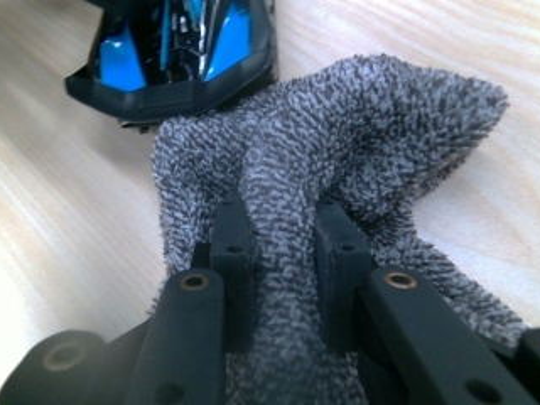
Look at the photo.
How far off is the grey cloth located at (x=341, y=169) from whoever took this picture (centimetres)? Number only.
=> 9.4
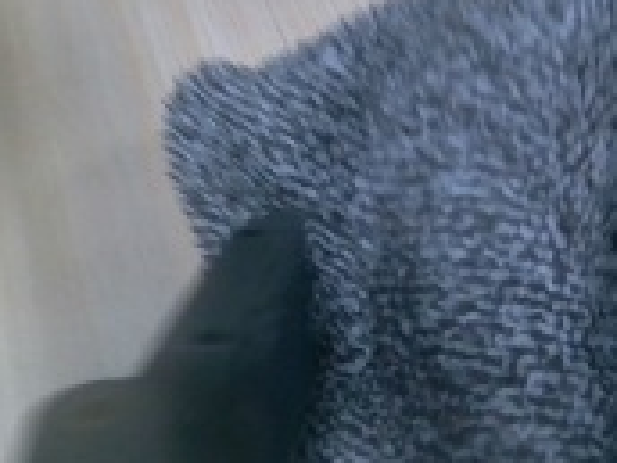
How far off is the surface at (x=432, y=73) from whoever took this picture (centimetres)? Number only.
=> 9.5
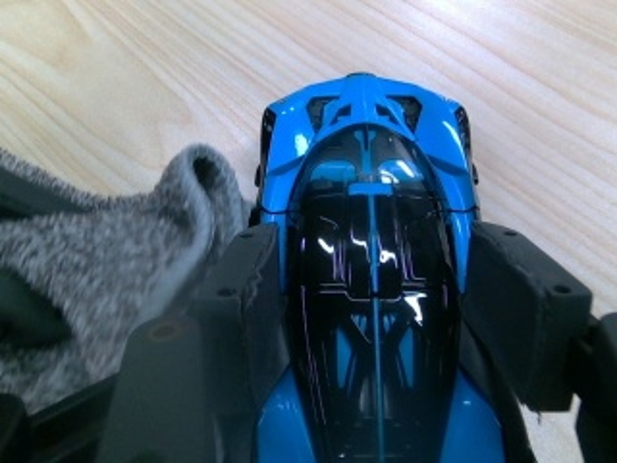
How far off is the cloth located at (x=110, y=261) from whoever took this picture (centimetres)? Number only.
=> 9.6
